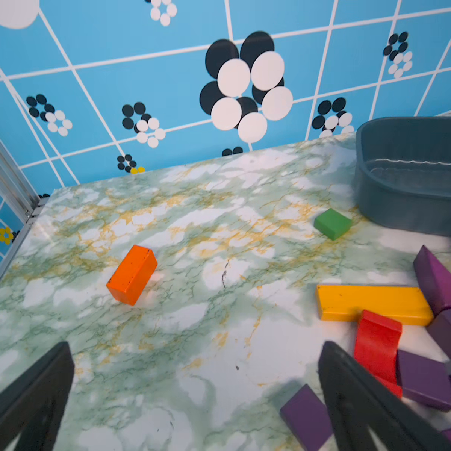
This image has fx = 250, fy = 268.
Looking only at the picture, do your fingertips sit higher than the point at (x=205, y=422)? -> Yep.
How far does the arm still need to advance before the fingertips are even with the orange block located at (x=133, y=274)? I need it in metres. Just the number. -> 0.166
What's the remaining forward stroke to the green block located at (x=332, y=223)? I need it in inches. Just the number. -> 8.3
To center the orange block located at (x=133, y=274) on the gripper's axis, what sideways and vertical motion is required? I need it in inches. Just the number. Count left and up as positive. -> (2.5, -4.1)
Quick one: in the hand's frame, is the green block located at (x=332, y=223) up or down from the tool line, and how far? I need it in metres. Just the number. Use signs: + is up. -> -0.065
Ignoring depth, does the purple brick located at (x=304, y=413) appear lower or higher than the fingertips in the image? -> Lower.
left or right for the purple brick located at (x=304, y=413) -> right
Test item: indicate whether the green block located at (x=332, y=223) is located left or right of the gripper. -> right
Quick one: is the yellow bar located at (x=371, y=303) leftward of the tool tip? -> Nope.
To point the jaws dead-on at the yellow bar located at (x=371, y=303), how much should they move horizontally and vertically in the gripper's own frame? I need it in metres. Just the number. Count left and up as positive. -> (-0.171, -0.093)
